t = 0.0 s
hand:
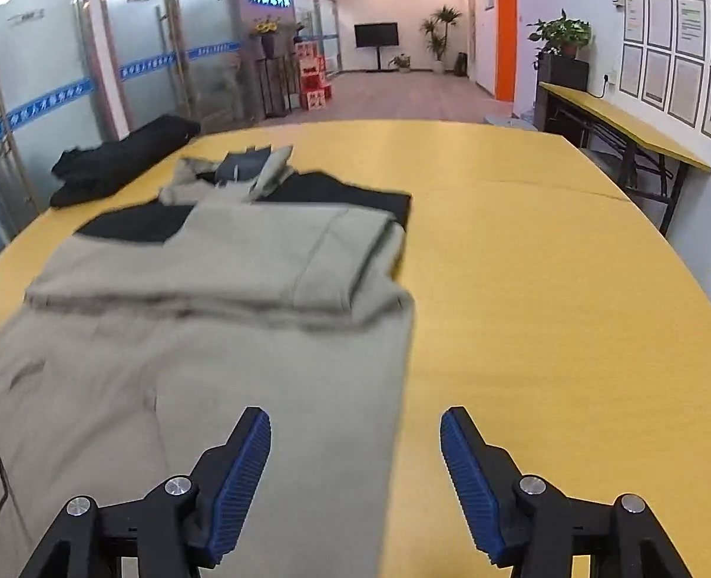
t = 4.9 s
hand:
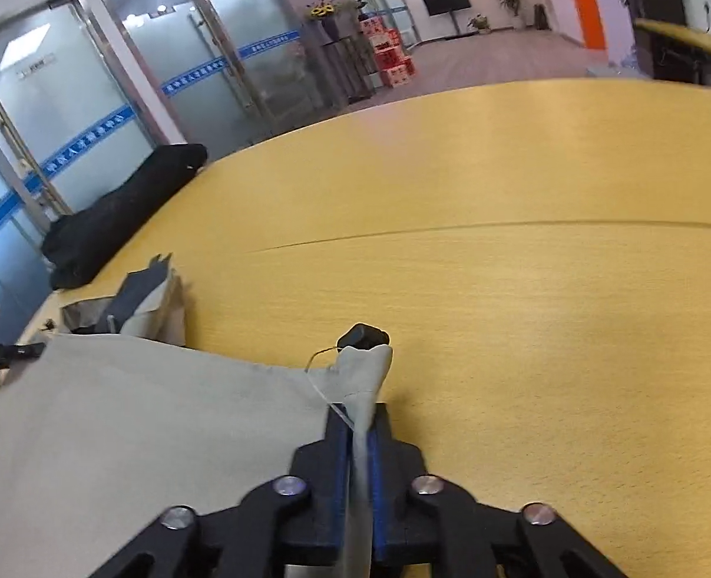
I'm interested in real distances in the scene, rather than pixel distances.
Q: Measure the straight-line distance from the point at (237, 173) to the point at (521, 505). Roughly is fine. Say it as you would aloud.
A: Sixty-four centimetres
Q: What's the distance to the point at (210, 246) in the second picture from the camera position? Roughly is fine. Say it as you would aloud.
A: Forty centimetres
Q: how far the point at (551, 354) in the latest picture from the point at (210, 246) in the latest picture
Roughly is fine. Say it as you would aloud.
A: Thirty-seven centimetres
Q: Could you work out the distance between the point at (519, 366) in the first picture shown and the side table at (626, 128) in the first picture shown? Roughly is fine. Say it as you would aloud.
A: One hundred forty-five centimetres
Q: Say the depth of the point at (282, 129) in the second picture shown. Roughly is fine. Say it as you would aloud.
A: Three hundred fifteen centimetres
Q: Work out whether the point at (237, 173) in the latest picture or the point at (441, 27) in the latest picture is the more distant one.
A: The point at (441, 27) in the latest picture
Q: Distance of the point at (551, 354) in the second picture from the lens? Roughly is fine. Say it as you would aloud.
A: Fifteen centimetres
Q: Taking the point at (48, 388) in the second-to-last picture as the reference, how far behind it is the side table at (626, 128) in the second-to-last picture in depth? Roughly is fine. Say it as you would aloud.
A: Seventy-nine centimetres
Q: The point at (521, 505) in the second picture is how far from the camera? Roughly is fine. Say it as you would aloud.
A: Eleven centimetres
